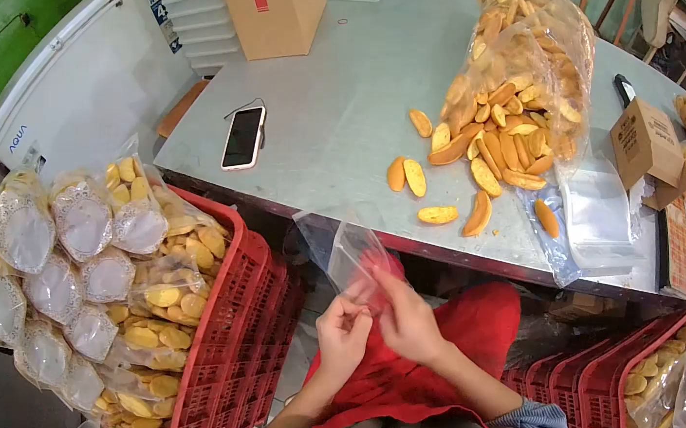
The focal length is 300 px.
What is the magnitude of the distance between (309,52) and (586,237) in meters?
0.841

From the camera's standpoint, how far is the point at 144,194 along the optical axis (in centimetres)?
43.5

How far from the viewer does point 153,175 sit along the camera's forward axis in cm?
56.1

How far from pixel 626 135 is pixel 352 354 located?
2.566ft

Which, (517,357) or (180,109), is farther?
(180,109)

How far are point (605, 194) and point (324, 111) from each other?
672 mm

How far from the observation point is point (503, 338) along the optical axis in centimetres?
49.2

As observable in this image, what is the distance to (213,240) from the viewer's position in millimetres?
504

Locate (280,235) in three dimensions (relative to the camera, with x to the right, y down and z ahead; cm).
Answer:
(-20.3, 7.0, 96.0)

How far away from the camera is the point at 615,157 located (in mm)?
524

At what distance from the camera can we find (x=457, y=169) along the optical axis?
1.810ft

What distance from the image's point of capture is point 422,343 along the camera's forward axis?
327 mm

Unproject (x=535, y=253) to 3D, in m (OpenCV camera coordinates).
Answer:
(0.345, 0.076, 0.457)

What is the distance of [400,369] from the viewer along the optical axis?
0.475 meters

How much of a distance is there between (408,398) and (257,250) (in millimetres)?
437

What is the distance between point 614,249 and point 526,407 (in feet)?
1.270

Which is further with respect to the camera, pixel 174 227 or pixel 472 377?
pixel 174 227

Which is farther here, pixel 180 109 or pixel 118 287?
pixel 180 109

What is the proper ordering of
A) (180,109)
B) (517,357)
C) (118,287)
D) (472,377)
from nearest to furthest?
(472,377) → (118,287) → (517,357) → (180,109)

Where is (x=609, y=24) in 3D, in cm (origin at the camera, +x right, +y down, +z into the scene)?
(261.9, -191.6, 161.0)

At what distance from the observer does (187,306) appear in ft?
1.451

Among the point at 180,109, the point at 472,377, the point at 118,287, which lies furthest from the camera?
the point at 180,109

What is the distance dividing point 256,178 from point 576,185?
0.665m
